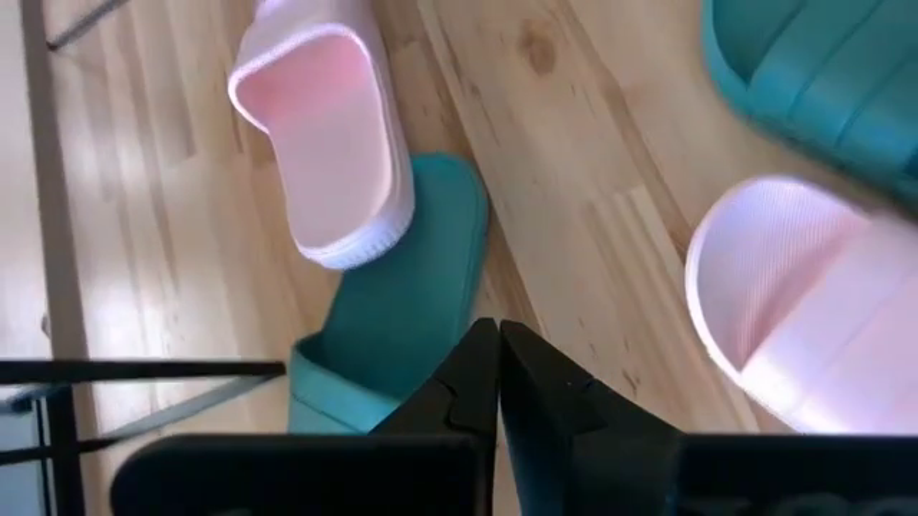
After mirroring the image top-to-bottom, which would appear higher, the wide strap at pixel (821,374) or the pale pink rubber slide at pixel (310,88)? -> the wide strap
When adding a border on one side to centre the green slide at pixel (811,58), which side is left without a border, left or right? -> left
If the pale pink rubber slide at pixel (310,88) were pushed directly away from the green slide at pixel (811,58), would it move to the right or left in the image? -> left
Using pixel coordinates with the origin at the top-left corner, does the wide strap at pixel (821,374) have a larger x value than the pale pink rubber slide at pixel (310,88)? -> yes
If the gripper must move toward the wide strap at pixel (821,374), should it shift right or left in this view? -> right
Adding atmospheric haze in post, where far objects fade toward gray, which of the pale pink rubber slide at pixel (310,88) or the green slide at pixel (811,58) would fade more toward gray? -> the pale pink rubber slide
